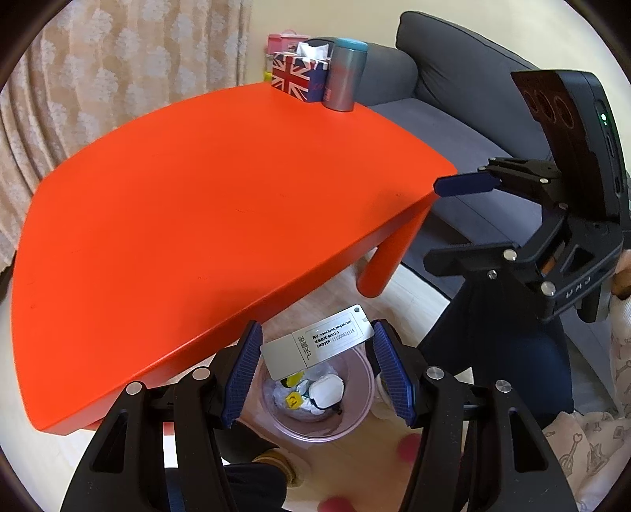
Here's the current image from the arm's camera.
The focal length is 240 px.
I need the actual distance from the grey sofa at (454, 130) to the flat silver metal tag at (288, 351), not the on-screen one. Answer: 845 mm
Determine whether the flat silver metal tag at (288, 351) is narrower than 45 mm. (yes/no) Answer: yes
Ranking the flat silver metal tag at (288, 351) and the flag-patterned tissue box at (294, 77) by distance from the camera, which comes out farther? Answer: the flag-patterned tissue box
